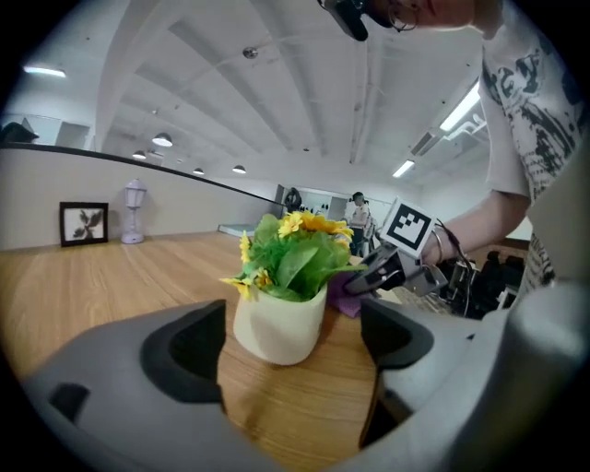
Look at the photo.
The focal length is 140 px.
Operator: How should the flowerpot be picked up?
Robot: Grip the sides of the pot gently, keeping it upright.
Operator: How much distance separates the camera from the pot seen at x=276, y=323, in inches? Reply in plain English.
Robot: The depth of the pot seen at x=276, y=323 is 4.6 inches.
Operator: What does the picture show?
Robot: A wide-angle view of a gripper around a potted yellow-flowered plant on a wooden table, with a person standing at the right.
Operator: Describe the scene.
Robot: A potted plant with yellow flowers sits on a wooden table between the dark jaws of a gripper. Behind it are a small framed picture and a pale lantern-shaped object near a low partition, while a person on the right has a device with a black-and-white square marker near their hand. The room has a white ceiling with lights, and another figure is visible in the background.
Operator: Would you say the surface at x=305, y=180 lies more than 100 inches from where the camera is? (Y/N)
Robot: Y
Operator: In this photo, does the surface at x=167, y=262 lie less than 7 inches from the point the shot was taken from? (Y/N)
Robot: N
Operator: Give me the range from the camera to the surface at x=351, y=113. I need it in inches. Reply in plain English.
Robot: From where the picture was taken, the surface at x=351, y=113 is about 97.7 inches away.
